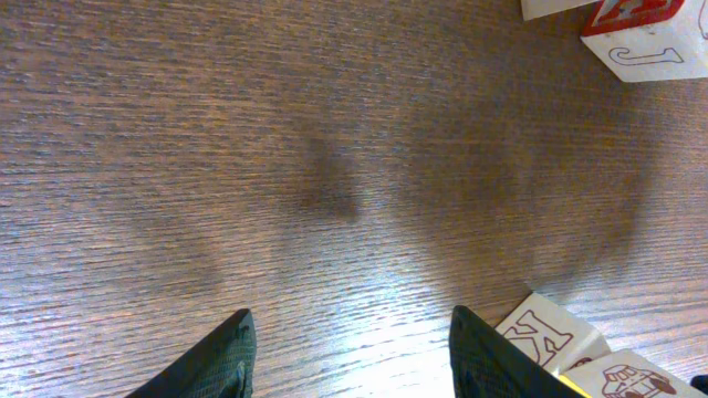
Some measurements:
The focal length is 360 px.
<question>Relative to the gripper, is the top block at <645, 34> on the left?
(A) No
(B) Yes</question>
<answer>A</answer>
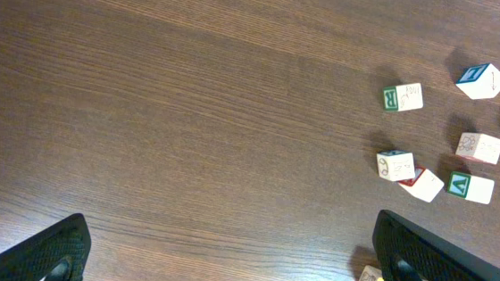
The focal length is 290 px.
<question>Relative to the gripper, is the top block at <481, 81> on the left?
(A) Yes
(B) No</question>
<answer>B</answer>
